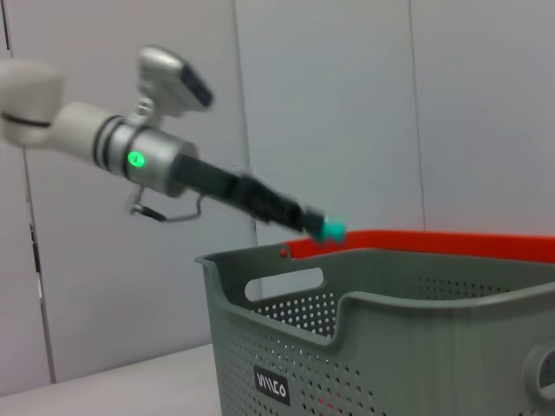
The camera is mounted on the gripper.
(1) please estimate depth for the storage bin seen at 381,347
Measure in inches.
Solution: The storage bin seen at 381,347 sits 12.3 in from the camera.
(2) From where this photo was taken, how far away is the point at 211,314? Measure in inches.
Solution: Relative to the camera, the point at 211,314 sits at a depth of 21.6 in.
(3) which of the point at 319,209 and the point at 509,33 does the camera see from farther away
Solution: Of the point at 319,209 and the point at 509,33, the one with the larger depth is the point at 319,209.
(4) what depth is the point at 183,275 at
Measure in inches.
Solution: The point at 183,275 sits 35.4 in from the camera.
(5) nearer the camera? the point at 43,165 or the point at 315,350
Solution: Of the point at 43,165 and the point at 315,350, the one in front from the camera's view is the point at 315,350.
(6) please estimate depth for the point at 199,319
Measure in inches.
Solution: The point at 199,319 appears at a camera distance of 35.9 in.
